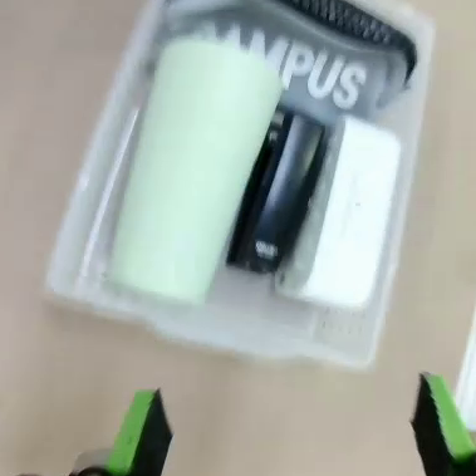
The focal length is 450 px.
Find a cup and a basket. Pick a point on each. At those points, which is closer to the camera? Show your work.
Cup: at (194, 163), depth ≈ 26.2 cm
Basket: at (219, 328), depth ≈ 34.8 cm
Compare the depths: 26.2 < 34.8
Closer: cup
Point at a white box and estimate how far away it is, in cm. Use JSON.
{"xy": [349, 214], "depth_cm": 31.2}
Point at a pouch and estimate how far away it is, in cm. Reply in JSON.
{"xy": [318, 69], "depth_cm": 32.3}
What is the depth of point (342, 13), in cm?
28.8
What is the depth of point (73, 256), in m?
0.31
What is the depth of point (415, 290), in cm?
41.6
